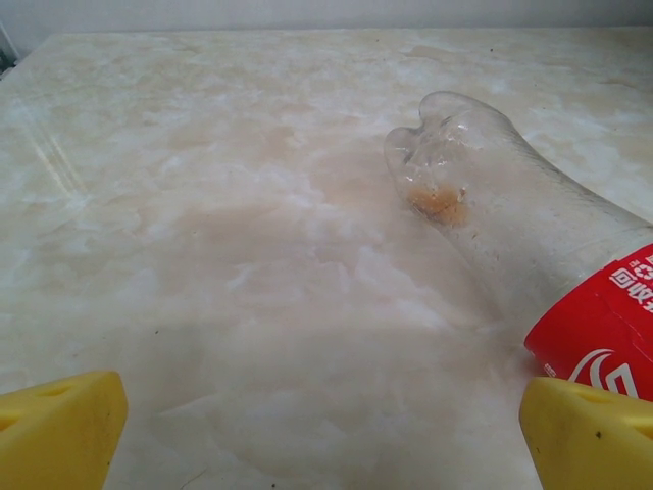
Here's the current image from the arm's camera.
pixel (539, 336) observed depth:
14.0 centimetres
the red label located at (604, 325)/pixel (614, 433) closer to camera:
Pixel (614, 433)
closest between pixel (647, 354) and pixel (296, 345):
Pixel (647, 354)
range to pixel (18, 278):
19.6 centimetres
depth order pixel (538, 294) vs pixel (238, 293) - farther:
Pixel (238, 293)
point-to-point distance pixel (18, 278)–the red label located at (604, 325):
24.8 centimetres
